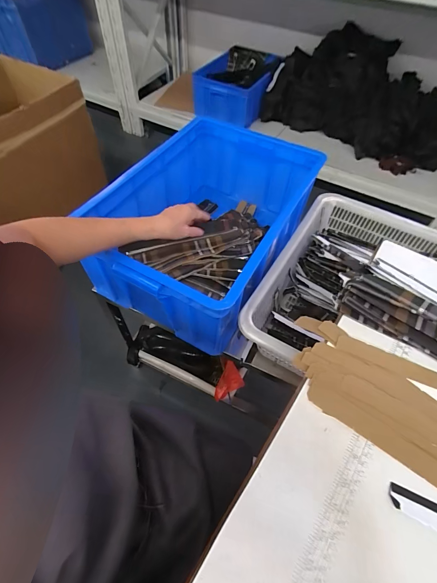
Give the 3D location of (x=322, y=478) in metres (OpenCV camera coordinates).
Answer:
(0.103, 0.187, 0.279)

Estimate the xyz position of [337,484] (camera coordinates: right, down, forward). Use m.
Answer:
(0.116, 0.191, 0.275)

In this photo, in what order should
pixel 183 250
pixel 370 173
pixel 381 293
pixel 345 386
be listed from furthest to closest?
pixel 370 173
pixel 183 250
pixel 381 293
pixel 345 386

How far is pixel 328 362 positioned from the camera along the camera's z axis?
0.343 m

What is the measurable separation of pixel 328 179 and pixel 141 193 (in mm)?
1235

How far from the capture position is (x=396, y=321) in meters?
0.368

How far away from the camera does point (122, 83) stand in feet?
6.055

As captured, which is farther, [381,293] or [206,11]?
[206,11]

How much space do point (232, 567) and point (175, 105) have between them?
2171mm

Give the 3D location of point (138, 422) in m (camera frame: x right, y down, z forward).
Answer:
(-0.132, 0.217, 0.456)

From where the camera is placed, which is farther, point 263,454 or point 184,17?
point 184,17

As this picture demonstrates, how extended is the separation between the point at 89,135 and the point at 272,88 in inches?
39.66

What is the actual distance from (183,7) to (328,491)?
8.461 feet

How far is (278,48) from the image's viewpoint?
1.999 m

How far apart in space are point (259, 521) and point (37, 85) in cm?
151.9

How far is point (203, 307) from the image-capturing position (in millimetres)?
478

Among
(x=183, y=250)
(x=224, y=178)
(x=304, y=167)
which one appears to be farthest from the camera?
(x=224, y=178)

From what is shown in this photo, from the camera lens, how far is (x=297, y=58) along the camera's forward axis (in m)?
1.576

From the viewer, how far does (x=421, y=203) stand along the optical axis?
1471 mm

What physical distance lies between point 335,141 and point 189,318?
161.7 centimetres

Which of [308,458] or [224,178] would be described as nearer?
[308,458]

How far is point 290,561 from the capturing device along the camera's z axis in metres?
0.239

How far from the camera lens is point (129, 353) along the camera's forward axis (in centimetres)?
96.2
